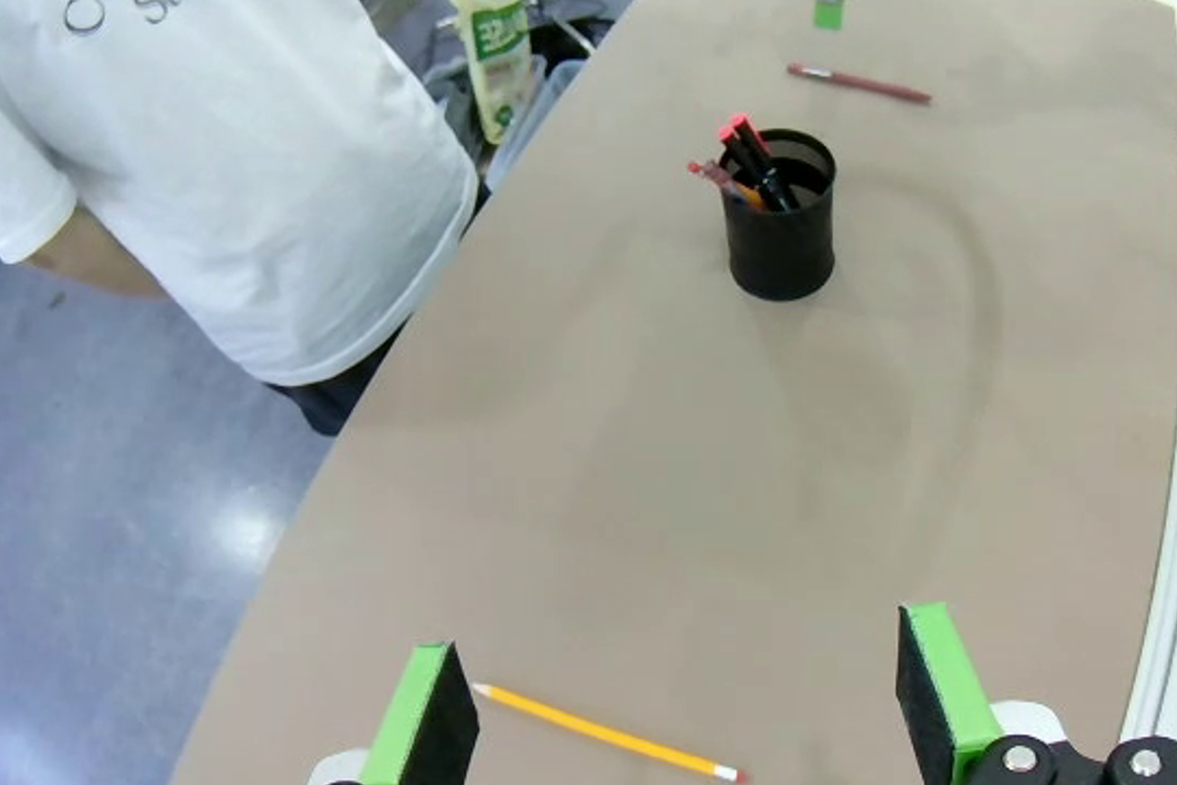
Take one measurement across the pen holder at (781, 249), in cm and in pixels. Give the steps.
Physical size ≈ 7.4 cm
Edge pixels: (724, 213), (831, 215)
Size in the image = sqrt((831 - 724)^2 + (215 - 213)^2) = 107 px
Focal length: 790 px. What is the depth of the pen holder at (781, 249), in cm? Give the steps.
Distance from the camera = focal length * physical size / size in the image = 790 * 7.4 / 107 = 54.6 cm
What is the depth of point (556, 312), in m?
0.620
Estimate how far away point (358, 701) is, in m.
0.498
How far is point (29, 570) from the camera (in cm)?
176.3
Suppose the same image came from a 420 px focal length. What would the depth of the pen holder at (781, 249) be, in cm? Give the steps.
Distance from the camera = focal length * physical size / size in the image = 420 * 7.4 / 107 = 29.0 cm
